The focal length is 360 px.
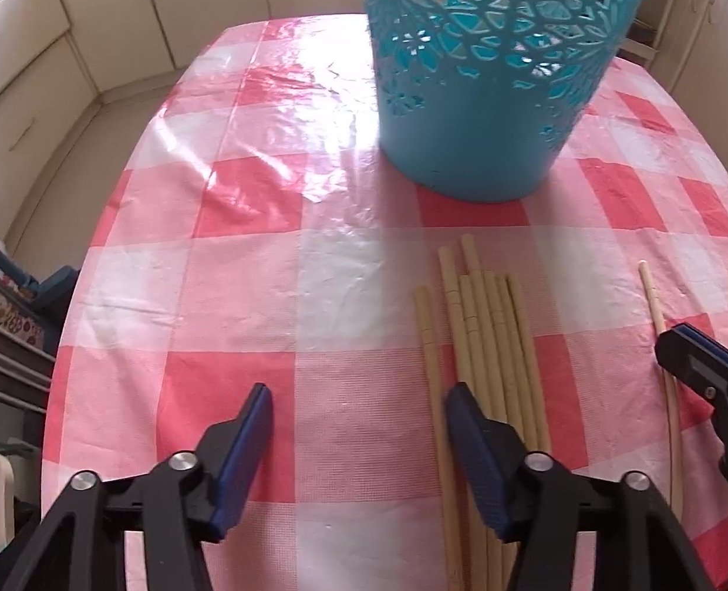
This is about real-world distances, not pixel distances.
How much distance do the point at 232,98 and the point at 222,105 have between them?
0.40 inches

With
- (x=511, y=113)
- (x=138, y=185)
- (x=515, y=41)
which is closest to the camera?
(x=515, y=41)

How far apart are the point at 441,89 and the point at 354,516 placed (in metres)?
0.155

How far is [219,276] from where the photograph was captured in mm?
148

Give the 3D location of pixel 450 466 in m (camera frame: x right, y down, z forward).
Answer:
(0.030, 0.059, 0.112)

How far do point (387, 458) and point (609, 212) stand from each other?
17.6cm

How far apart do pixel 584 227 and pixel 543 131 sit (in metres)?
0.064

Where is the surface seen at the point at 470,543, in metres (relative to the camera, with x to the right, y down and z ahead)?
(0.037, 0.085, 0.098)

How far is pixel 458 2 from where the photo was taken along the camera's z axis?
82 millimetres

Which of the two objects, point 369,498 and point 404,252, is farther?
point 404,252

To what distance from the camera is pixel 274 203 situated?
167 millimetres

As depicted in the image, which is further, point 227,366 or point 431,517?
point 227,366

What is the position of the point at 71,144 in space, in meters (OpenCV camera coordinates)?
(-1.041, -0.545, 0.889)

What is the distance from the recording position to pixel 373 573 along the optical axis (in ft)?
0.307

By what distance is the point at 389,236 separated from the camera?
15.8cm

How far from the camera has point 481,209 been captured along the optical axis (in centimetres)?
16.6

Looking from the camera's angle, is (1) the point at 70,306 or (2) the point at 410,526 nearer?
(2) the point at 410,526

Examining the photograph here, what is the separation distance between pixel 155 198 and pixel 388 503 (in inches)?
7.29

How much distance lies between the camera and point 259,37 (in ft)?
0.860

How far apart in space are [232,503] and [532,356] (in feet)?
0.381

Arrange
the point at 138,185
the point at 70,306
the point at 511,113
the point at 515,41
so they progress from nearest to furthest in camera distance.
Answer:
the point at 515,41
the point at 511,113
the point at 70,306
the point at 138,185

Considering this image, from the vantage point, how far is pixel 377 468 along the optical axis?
0.113 meters

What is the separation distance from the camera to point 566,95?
0.105 meters
